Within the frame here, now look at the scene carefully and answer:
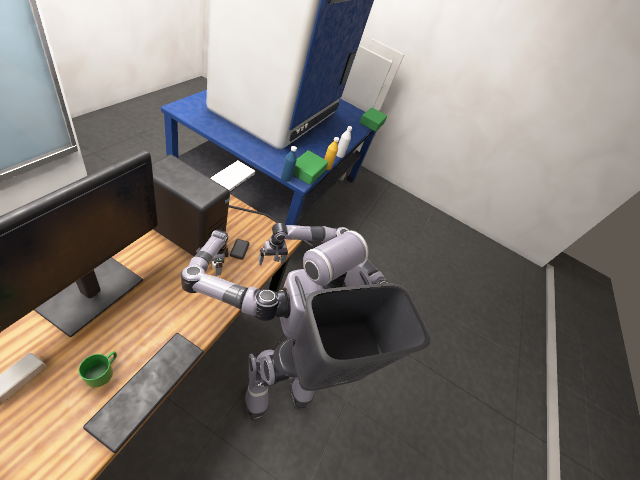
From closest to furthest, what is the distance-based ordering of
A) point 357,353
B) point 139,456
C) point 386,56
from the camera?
point 357,353
point 139,456
point 386,56

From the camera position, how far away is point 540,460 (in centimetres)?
237.9

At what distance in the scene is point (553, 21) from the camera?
8.793 feet

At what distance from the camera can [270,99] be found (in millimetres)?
2217

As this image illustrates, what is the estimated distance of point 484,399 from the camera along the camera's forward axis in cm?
257.0

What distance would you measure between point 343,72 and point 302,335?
2.23 metres

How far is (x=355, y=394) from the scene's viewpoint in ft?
7.60

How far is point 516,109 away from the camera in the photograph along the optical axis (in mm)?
3132

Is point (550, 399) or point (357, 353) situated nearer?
point (357, 353)

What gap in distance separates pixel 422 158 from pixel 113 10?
3.38 m

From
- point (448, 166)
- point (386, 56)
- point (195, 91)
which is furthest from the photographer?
point (195, 91)

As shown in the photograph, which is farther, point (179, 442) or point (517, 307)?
point (517, 307)

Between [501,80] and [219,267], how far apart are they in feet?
9.94

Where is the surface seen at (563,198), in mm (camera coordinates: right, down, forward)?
(2445, -417, 3377)

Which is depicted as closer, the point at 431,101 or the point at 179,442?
the point at 179,442

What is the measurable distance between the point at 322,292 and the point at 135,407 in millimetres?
840

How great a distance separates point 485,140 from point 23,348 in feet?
12.45

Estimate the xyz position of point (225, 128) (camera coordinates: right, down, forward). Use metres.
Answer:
(-0.692, -0.817, 2.463)

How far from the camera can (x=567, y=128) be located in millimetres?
3035

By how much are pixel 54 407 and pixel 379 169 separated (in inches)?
145.61

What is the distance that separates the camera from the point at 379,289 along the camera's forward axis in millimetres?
1167

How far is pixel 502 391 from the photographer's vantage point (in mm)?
2661

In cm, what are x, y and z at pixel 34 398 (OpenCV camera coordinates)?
(-101.1, 56.2, 119.2)
